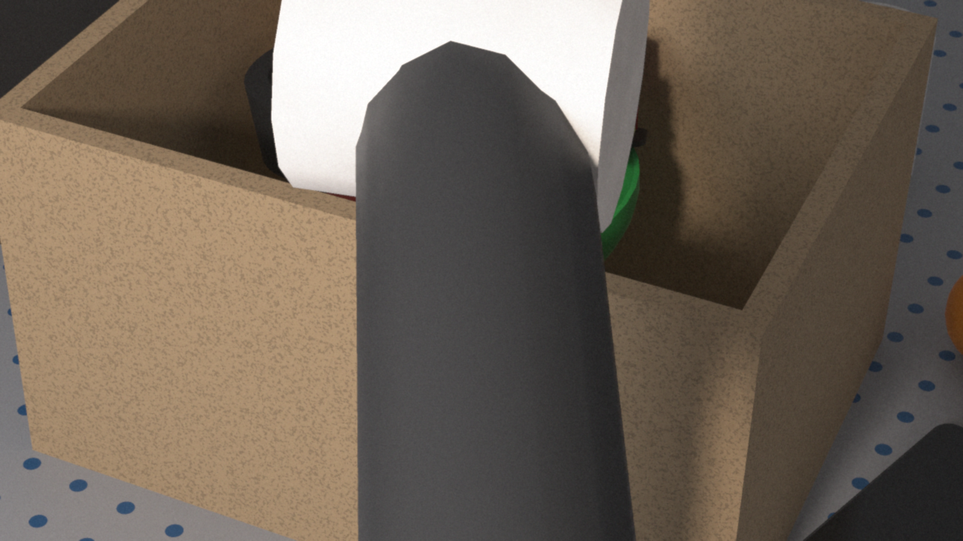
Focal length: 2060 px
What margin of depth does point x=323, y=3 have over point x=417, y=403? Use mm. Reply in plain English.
From the viewpoint, point x=323, y=3 is farther than point x=417, y=403 by approximately 90 millimeters.
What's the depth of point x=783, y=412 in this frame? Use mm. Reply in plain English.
From where the picture was taken, point x=783, y=412 is about 979 millimeters away.
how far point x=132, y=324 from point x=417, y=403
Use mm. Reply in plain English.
Measured point to point, point x=132, y=324 and point x=417, y=403 are 553 millimeters apart.
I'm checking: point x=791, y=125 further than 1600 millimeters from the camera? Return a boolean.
False
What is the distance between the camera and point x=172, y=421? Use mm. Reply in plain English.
The camera sees point x=172, y=421 at a depth of 1075 millimeters.
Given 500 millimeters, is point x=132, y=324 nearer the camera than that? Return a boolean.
False
